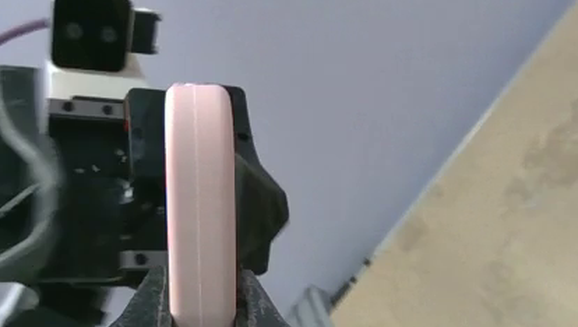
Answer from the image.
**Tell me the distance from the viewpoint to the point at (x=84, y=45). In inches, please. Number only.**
12.4

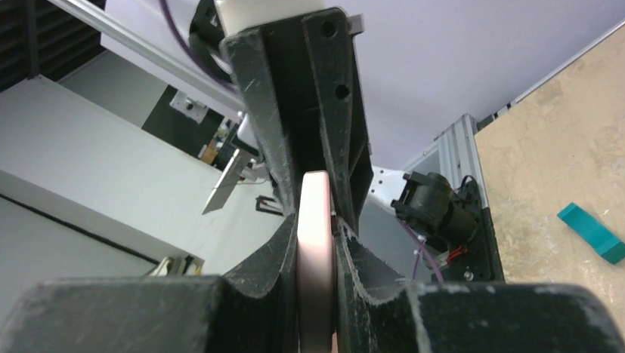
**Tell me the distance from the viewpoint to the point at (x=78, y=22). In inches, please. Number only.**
109.7

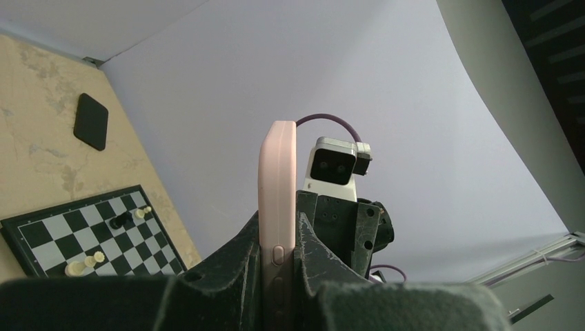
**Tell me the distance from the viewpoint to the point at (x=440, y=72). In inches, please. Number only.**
32.2

